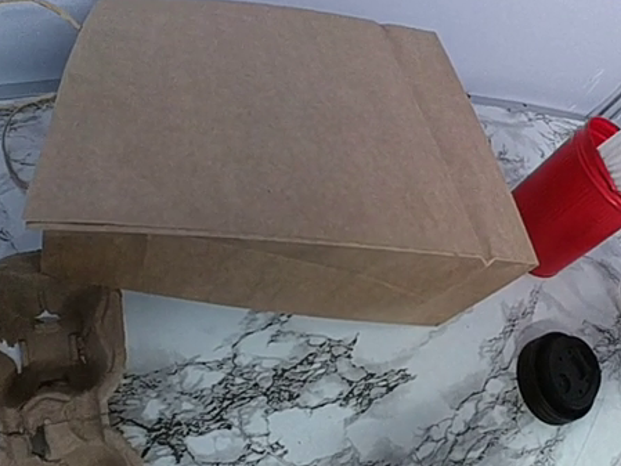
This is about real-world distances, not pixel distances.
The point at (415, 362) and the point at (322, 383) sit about 8.3 cm from each other.
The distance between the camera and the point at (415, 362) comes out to 36.2 cm.
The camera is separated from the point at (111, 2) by 30.0 cm.
